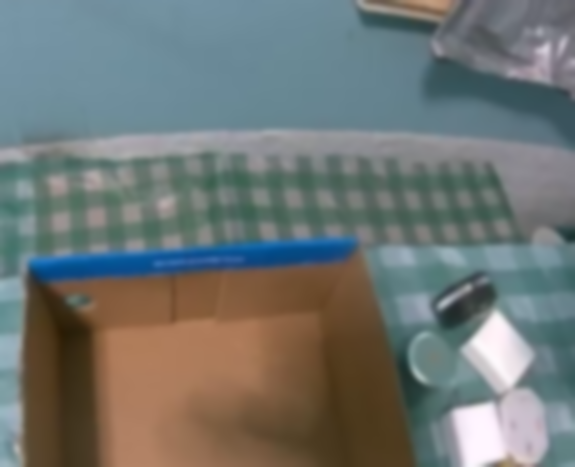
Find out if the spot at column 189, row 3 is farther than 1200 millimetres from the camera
nope
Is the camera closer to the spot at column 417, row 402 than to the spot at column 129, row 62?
yep
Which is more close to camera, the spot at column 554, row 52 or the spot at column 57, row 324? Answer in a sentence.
The spot at column 57, row 324 is closest.
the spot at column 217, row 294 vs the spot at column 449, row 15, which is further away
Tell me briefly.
The spot at column 449, row 15, by depth.
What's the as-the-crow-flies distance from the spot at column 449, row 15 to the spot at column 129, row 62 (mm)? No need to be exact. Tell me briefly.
Estimated: 479 millimetres.
